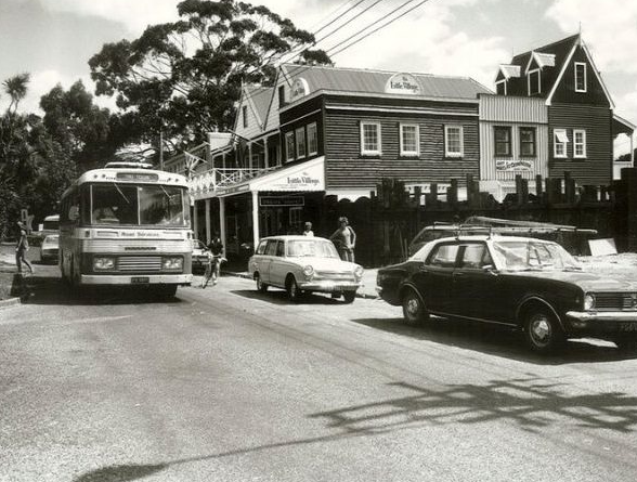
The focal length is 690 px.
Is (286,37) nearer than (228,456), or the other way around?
(228,456)

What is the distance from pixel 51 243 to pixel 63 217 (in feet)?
57.8

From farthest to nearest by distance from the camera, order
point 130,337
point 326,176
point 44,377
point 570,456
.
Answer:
1. point 326,176
2. point 130,337
3. point 44,377
4. point 570,456

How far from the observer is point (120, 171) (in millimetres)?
15689

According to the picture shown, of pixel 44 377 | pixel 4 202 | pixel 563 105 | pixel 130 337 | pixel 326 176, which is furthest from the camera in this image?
pixel 563 105

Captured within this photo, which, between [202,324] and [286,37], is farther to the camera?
[286,37]

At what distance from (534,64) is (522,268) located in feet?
102

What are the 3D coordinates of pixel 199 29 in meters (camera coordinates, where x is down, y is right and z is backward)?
(-14.98, -8.41, -48.82)

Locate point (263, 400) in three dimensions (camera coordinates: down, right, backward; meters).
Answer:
(1.53, -0.52, -6.72)

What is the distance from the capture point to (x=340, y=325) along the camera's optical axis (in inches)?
475

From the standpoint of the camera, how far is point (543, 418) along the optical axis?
6057 millimetres

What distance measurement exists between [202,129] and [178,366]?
1703 inches

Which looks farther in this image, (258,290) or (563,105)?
(563,105)

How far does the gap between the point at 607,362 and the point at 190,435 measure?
18.4ft

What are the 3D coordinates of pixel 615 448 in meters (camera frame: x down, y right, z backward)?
(1.55, 2.22, -5.21)

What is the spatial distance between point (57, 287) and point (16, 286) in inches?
60.2

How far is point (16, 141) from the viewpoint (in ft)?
158

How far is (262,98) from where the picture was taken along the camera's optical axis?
4061cm

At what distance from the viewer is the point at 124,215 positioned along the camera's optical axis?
51.2ft

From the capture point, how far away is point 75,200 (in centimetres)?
1630

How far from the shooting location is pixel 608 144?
37.1 meters

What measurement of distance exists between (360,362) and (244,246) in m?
13.3

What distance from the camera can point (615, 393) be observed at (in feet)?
23.0
